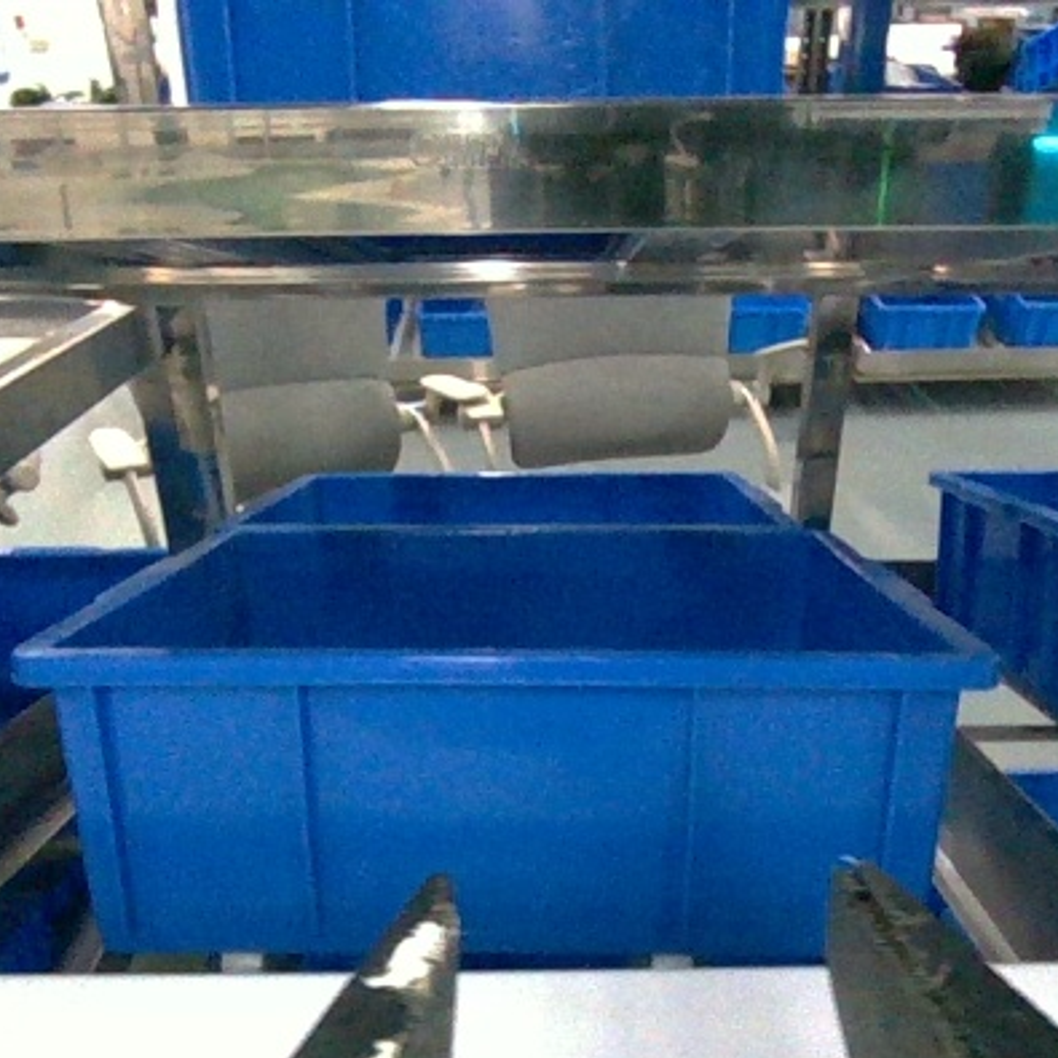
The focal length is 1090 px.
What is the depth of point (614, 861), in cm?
54.3
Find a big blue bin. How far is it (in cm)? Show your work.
Position in the image: (630, 729)
Edges: (65, 741), (949, 746)
Size in the image = √((949 - 65)² + (746 - 741)²) = 884 px
Real size ≈ 43.0 cm
Distance = focal length × real size / size in the image = 1090 × 43.0 / 884 = 53.0 cm
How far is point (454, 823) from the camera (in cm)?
53.8
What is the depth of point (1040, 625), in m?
0.917
